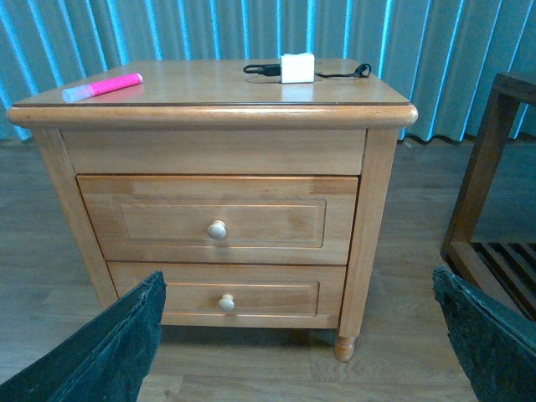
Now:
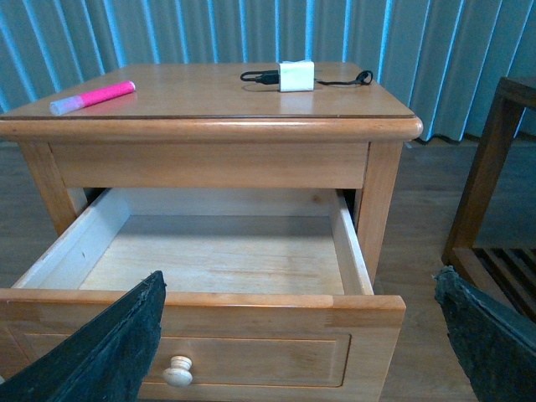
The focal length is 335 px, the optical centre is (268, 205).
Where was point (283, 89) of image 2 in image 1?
[284, 80]
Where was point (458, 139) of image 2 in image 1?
[458, 139]
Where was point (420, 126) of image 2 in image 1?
[414, 113]
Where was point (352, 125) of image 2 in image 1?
[350, 112]
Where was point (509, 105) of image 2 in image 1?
[505, 100]
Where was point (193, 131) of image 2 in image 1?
[198, 118]
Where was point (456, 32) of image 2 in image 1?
[456, 32]
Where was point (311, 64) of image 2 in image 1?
[312, 56]
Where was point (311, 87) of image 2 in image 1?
[311, 79]
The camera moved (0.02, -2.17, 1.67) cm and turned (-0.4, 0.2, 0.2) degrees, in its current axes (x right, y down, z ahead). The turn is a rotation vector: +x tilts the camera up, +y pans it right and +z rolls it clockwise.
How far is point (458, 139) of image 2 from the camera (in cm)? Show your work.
Match in image 1: (458, 139)
Lens distortion: small
With the camera's turn undone = (458, 139) rotated by (0.4, -0.2, -0.2) degrees = (456, 136)
Parallax in y = 136 - 139 = -3 px, too small to triangulate
Depth ~ 170.1 cm
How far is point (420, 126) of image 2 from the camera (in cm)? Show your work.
Match in image 1: (414, 113)
Lens distortion: small
With the camera's turn undone = (414, 113) rotated by (0.4, -0.2, -0.2) degrees = (413, 110)
Parallax in y = 110 - 126 = -16 px
Pixels from centre = 110 - 205 = -95 px
Depth = (focal length * move down - pixels from centre * move ahead) / parallax = (335 * (-2.17) - (-95) * 1.67) / (-16) = (-726.95 - (-158.65)) / (-16) = -568.3 / (-16) = 35.5 cm
